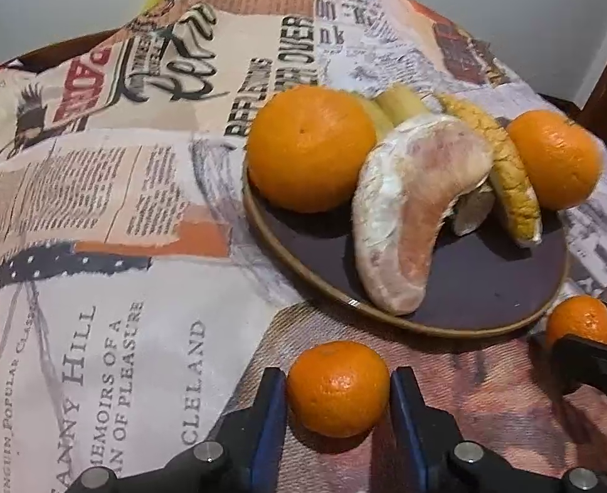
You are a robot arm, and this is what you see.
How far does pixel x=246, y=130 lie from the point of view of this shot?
approximately 24.2 cm
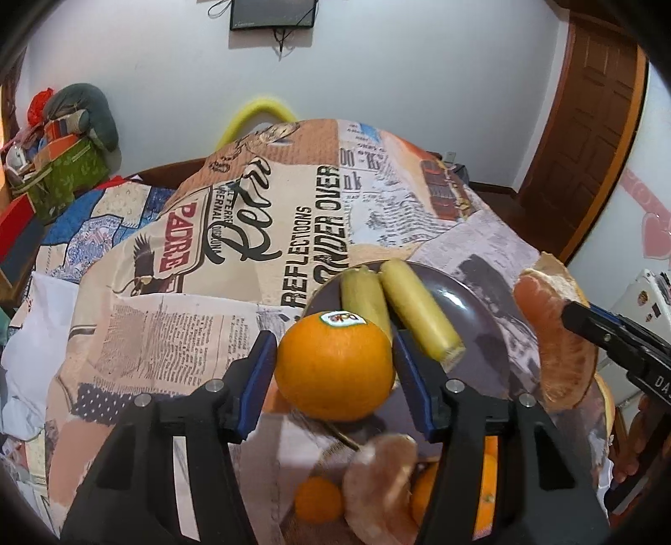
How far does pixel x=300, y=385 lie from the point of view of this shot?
approximately 10.4 cm
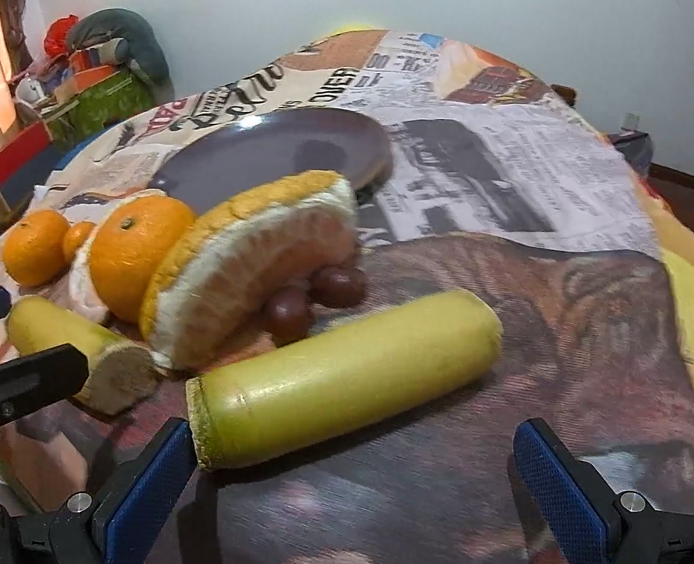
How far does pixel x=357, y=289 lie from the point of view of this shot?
approximately 17.1 cm
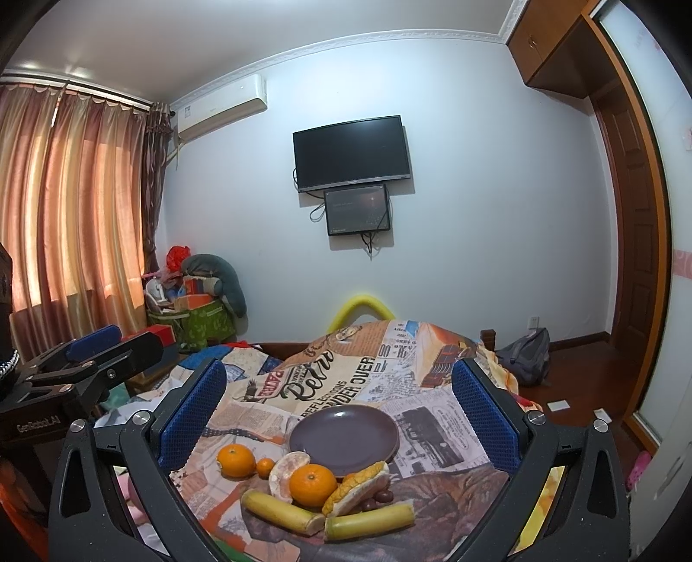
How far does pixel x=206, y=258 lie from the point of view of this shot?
approximately 179.8 cm
